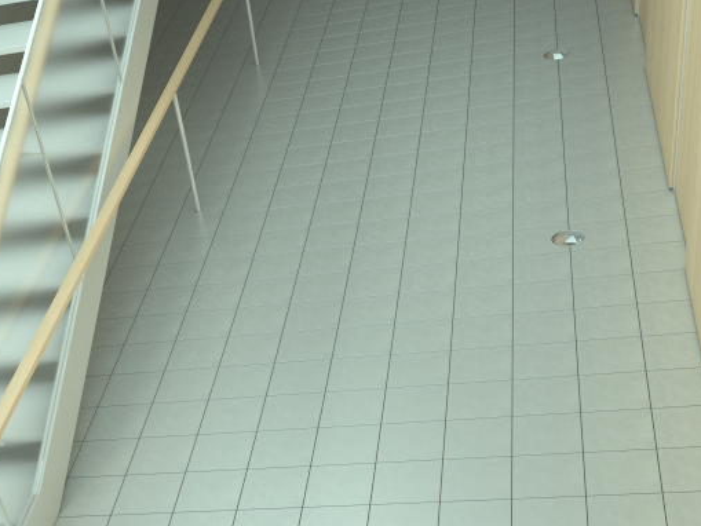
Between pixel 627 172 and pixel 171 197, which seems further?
pixel 171 197

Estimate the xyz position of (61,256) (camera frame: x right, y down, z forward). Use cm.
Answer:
(-149, -4, 622)

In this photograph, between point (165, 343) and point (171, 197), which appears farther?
point (171, 197)

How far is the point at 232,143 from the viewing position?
9.54 m

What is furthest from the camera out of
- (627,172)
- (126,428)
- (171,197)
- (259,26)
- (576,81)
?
(259,26)

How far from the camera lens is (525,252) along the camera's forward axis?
7.38m

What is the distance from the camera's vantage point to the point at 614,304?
22.1 ft

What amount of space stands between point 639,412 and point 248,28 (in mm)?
7029

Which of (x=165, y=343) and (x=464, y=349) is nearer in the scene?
(x=464, y=349)

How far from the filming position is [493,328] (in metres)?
6.69

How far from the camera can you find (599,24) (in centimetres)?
1044

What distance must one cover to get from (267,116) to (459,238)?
109 inches

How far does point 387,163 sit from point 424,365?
8.59ft

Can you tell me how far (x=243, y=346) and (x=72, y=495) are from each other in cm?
149

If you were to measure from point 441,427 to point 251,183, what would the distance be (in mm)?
3406

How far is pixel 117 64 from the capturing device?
7.48m

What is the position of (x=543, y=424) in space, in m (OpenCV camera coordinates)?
(0.94, 0.77, 5.85)

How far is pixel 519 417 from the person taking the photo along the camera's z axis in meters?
5.92

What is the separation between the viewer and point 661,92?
8325 mm

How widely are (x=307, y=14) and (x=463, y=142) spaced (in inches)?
139

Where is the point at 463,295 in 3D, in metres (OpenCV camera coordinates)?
(0.64, 0.20, 7.05)

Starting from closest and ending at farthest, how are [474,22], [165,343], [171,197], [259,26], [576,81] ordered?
[165,343], [171,197], [576,81], [474,22], [259,26]

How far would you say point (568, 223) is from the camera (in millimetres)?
7619
